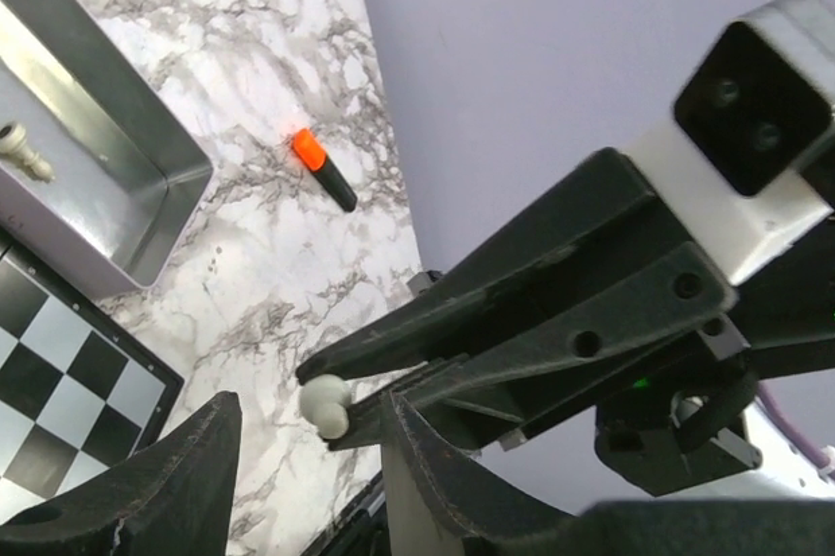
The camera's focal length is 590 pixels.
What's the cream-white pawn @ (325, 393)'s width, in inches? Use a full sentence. From the image, the width of the cream-white pawn @ (325, 393) is estimated at 0.5 in.
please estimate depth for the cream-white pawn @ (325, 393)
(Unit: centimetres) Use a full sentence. The depth of the cream-white pawn @ (325, 393) is 16.4 cm.
